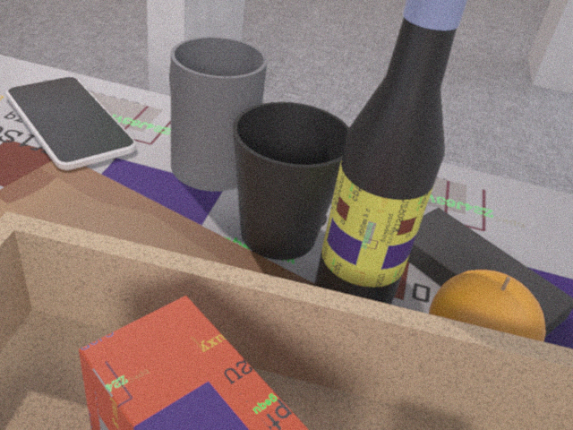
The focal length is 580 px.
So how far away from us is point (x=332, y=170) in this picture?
From the viewpoint of this photo, point (x=332, y=170) is 0.411 m away.
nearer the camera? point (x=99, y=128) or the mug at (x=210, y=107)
Between point (x=99, y=128) and the mug at (x=210, y=107), the one that comes first in depth is the mug at (x=210, y=107).
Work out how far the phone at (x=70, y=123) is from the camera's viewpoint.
Measured from the camera, the phone at (x=70, y=123) is 0.568 m away.
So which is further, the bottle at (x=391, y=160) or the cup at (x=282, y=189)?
Comparing the cup at (x=282, y=189) and the bottle at (x=391, y=160), the more distant object is the cup.
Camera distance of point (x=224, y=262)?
The scene depth at point (x=224, y=262) is 0.457 m.
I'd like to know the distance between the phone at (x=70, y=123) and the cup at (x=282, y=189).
The distance from the phone at (x=70, y=123) to the cup at (x=282, y=189) is 0.271 m.
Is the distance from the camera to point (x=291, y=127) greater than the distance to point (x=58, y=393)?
yes
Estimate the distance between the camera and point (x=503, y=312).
Measured from the camera, point (x=503, y=312) is 0.364 m away.
